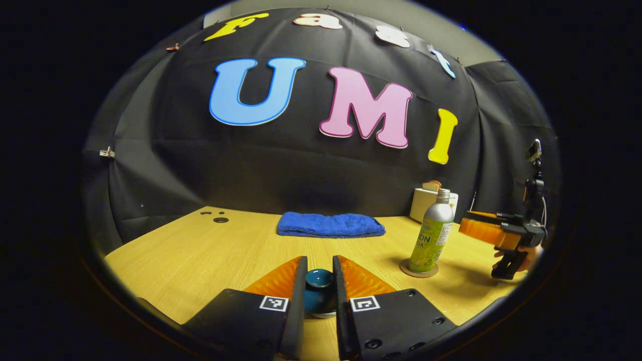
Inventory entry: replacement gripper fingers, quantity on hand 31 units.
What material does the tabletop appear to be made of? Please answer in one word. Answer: Wood
So which is further, the bottle at 432,233 or the spot at 319,291? Answer: Looks like the bottle.
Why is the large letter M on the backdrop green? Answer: The large letter M is not green; it is pink.
depth of the point at 211,126
Roughly is fine. Answer: Close to 42 centimetres.
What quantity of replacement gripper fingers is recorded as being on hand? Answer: 31 units
Please report the distance between the lens and the blue towel at 331,224. Roughly is fine. Answer: 47 centimetres or so.
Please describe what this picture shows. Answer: A fisheye view shows a gripper with orange fingers over a table that holds several objects, with colourful letters on a dark cloth backdrop behind it.
